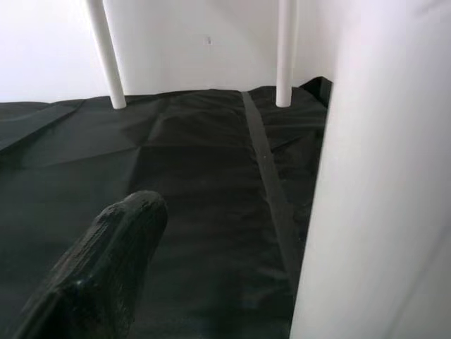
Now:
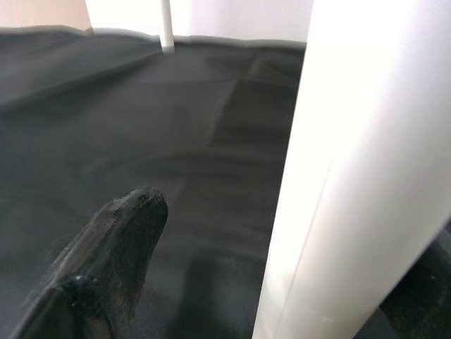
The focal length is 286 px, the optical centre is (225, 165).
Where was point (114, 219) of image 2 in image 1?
on the gripper
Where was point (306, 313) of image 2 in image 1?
out of view
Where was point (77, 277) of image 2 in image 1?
on the gripper
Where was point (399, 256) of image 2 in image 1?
out of view
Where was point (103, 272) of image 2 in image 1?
on the gripper
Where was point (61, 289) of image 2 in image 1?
on the gripper
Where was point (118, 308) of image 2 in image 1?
on the gripper
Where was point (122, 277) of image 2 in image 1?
on the gripper
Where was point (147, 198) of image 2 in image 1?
on the gripper
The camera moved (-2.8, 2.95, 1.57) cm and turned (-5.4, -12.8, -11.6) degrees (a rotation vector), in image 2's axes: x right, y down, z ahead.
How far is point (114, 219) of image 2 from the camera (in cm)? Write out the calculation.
Same point in image 1: it moves with the camera, so can't triangulate
Depth by eye ≈ 7.1 cm
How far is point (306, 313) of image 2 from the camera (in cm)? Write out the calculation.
Same point in image 1: out of view, so can't triangulate
Depth by eye ≈ 7.2 cm
